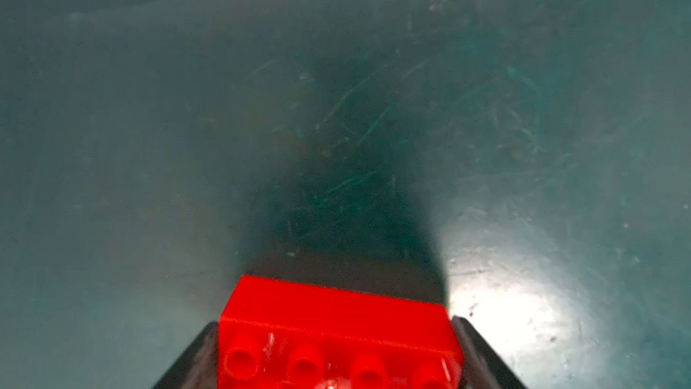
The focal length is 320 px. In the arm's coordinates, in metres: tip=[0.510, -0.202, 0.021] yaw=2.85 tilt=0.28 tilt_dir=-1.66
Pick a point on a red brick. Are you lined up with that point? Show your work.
Red brick: pixel (338, 361)
Where the gripper would land: (334, 345)
Gap right in the picture ≈ 0.002 m
Gap up in the picture ≈ 0.008 m, ignoring height (the point only appears below the landing spot because of the viewpoint)
Picture right, in the arm's axes = (cos(yaw), sin(yaw)) = (cos(2.85), sin(2.85)) = (-0.958, 0.287)
Picture up, in the arm's axes = (-sin(yaw), cos(yaw)) = (-0.287, -0.958)
Move = gap right · picture right + gap up · picture up = 0.002 · (-0.958, 0.287) + 0.008 · (-0.287, -0.958) = (-0.004, -0.007) m
Goal = tip + move = (0.510, -0.202) + (-0.004, -0.007) = (0.506, -0.209) m
Distance to move = √((-0.004)² + (-0.007)²) = 0.008 m
Lined up (within 0.02 m)? 0.008 < 0.02, so yes
